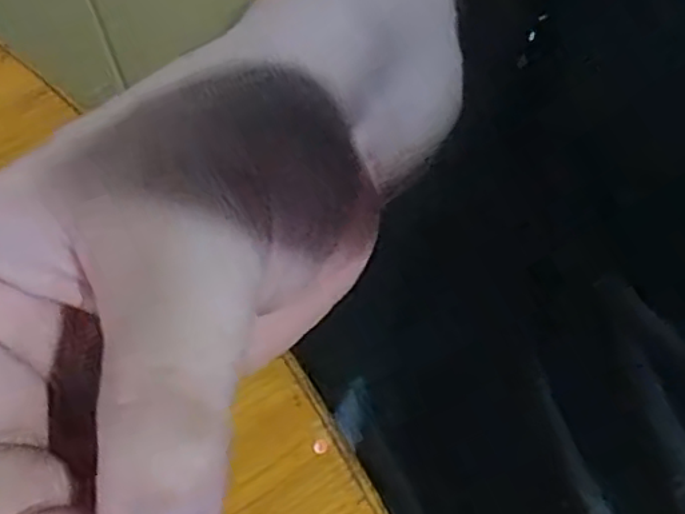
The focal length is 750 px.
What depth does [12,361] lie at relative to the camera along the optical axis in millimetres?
148

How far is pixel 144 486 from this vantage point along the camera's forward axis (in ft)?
0.402

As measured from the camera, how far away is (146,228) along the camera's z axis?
13.1cm

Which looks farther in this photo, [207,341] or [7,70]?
[7,70]

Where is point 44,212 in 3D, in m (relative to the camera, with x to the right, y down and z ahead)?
(-0.058, -0.009, 0.144)

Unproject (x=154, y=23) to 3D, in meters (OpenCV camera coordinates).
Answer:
(-0.142, -0.176, 0.554)

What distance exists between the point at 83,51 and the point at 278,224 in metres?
0.469

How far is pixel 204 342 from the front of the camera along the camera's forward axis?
0.127 m

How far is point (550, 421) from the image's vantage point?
288 millimetres

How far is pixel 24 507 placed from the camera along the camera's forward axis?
0.132m

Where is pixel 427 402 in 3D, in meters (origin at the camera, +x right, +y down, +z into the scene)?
(0.033, 0.057, 0.305)

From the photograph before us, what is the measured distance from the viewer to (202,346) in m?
0.127

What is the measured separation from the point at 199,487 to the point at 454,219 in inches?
8.46

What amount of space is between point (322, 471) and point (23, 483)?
0.146 m

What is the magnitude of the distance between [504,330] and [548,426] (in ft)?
0.137

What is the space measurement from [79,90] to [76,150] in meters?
0.463

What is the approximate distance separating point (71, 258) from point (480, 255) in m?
0.205

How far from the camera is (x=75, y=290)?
5.78 inches

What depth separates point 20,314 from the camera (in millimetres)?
150
